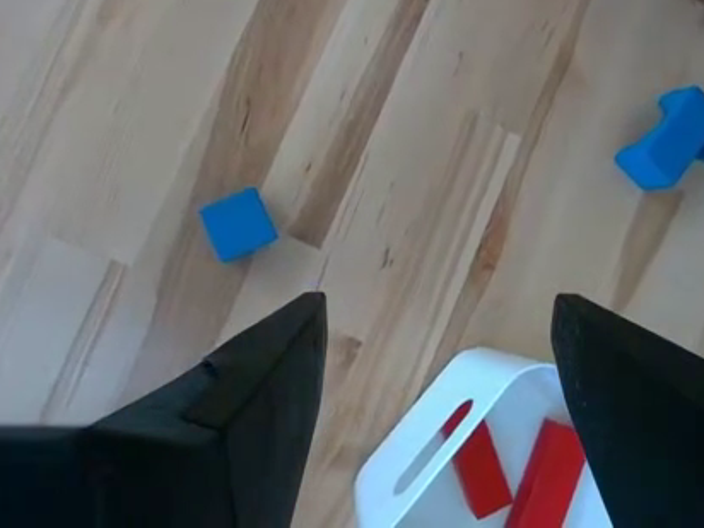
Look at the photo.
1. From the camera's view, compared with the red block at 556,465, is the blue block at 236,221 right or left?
Left
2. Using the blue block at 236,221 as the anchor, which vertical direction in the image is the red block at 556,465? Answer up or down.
Down
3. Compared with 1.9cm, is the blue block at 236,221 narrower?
No
